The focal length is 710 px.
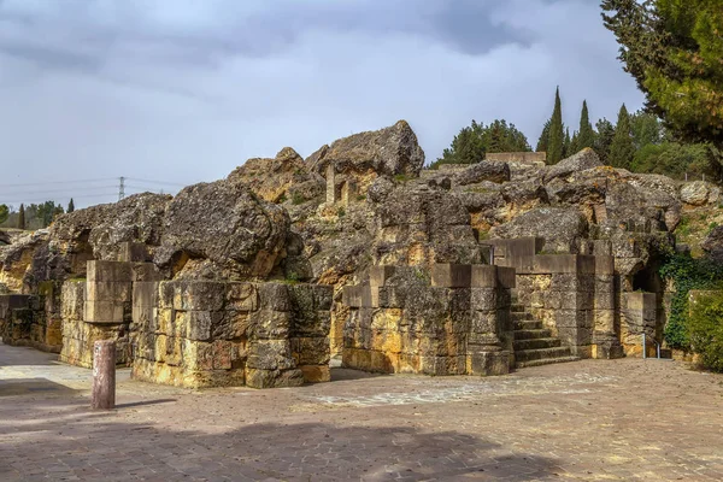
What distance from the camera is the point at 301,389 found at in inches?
382

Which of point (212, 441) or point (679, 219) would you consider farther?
point (679, 219)

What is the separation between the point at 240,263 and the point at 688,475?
6705mm

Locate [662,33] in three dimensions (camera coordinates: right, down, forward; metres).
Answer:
(6.23, -4.31, 14.70)

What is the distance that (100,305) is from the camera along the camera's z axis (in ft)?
42.8

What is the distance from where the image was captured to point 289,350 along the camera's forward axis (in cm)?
1002

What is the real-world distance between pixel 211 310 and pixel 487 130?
198ft

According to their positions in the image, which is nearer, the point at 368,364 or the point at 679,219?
the point at 368,364

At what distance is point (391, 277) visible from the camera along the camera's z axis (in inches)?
500

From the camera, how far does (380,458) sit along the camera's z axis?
5793 mm

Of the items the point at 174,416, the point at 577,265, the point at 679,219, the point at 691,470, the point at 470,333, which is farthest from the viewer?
the point at 679,219

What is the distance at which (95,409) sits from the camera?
26.1 feet

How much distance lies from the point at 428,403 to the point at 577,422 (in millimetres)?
1910

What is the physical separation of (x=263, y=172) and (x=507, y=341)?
27692 millimetres

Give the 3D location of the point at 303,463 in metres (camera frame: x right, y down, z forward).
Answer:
(-0.46, 1.76, 5.62)

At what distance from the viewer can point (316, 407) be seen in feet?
27.0

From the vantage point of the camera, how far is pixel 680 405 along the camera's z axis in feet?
29.3

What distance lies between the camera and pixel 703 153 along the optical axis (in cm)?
4716

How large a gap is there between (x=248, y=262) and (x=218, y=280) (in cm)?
53

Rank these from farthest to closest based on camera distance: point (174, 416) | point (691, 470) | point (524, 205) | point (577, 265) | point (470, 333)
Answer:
point (524, 205) > point (577, 265) > point (470, 333) > point (174, 416) > point (691, 470)

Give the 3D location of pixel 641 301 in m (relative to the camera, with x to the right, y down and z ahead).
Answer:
(6.02, 1.31, 15.25)

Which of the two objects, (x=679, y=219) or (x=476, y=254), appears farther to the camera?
(x=679, y=219)

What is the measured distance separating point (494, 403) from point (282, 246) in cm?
400
